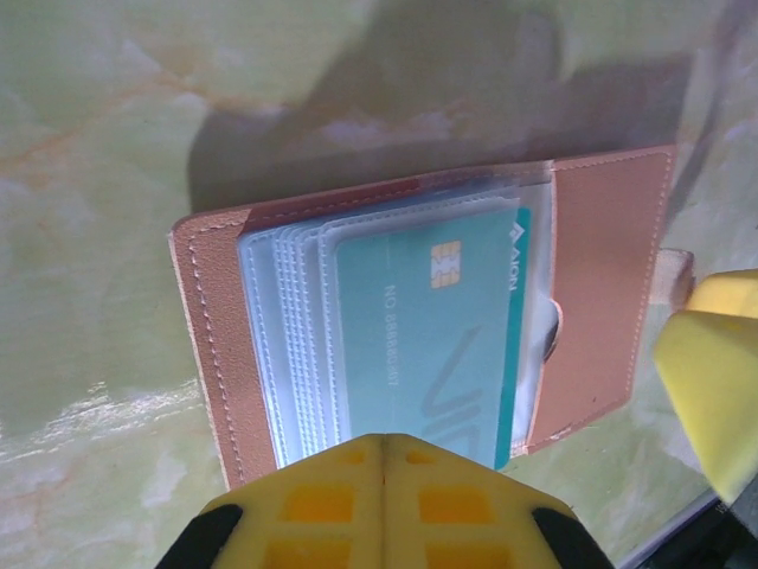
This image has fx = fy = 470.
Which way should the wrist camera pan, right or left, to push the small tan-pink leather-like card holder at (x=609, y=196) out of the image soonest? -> left
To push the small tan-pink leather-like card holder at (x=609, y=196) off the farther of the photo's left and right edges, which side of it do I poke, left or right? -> right
